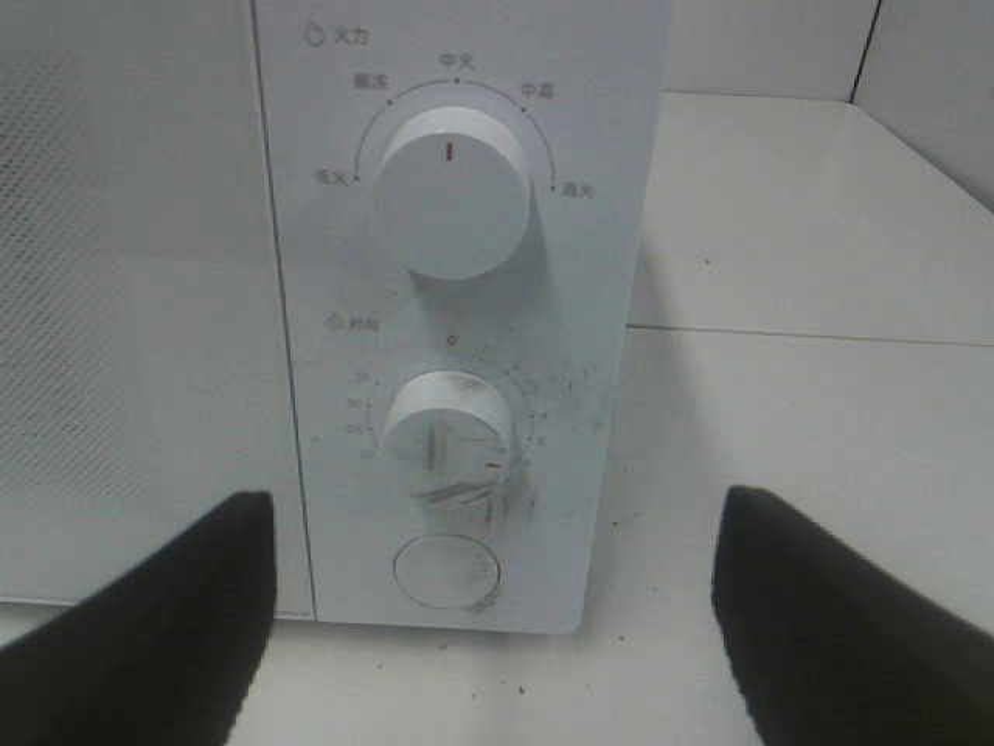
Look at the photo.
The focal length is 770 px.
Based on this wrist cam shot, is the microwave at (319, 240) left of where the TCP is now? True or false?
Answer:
True
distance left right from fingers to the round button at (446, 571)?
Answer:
Roughly 1.5 cm left for the round button at (446, 571).
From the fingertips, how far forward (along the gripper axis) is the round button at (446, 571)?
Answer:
11.4 cm ahead.
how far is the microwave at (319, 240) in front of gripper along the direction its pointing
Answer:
Around 9.5 cm forward.
